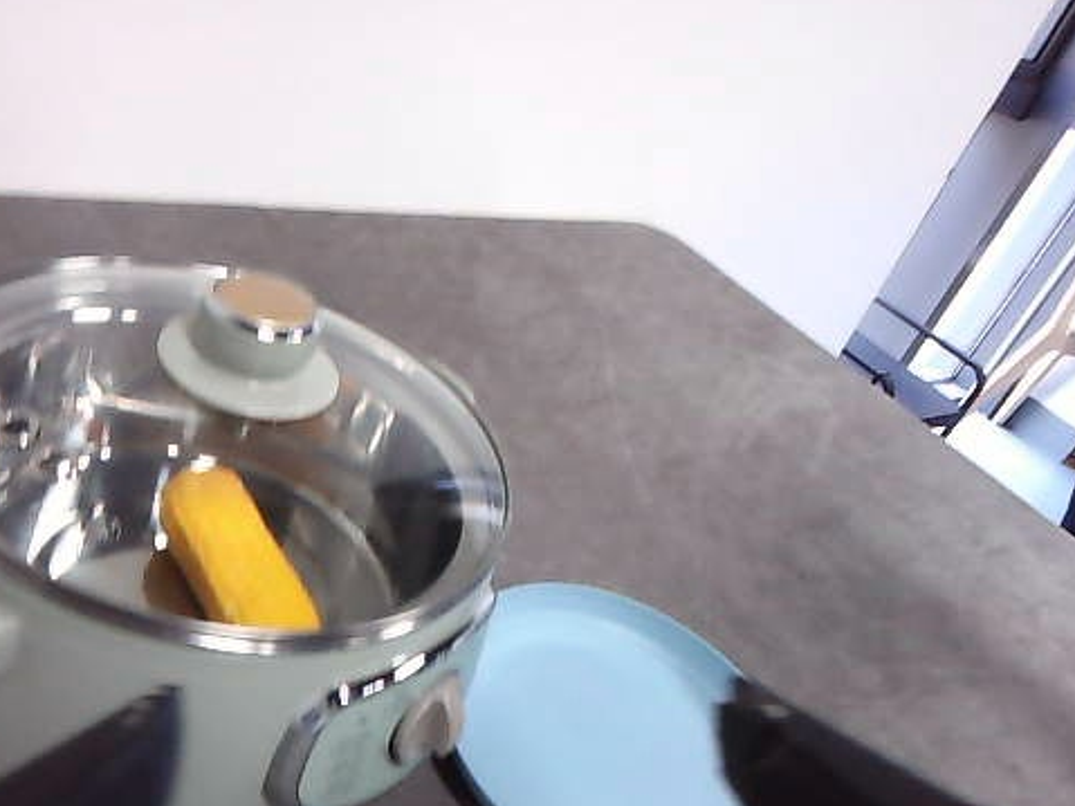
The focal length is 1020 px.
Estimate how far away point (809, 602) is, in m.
0.70
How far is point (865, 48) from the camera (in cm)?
127.0
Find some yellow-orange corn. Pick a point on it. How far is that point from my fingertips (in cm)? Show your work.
Where the fingertips would meet: at (453, 714), depth ~ 13.3 cm
Yellow-orange corn: at (243, 546), depth ~ 44.9 cm
Forward = object depth - fingertip depth = 44.9 - 13.3 = 31.6 cm
Right of the fingertips ~ -9.3 cm
Down from the fingertips ~ -1.0 cm
Total distance = sqrt(forward**2 + right**2 + down**2) = sqrt(31.6**2 + (-9.3)**2 + (-1.0)**2) = 33.0 cm
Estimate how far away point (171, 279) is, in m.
0.48
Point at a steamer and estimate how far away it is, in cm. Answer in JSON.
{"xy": [167, 575], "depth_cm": 48.1}
